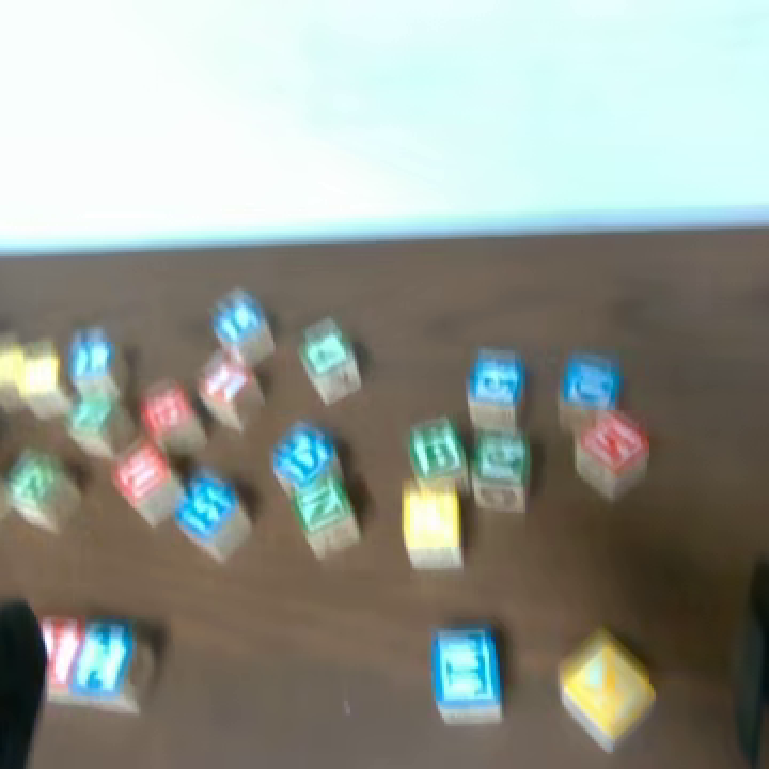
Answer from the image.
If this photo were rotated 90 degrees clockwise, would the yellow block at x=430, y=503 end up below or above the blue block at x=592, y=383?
above
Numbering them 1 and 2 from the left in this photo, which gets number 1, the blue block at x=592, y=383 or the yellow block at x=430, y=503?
the yellow block
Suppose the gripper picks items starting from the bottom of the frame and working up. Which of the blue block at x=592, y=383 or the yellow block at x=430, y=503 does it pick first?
the yellow block
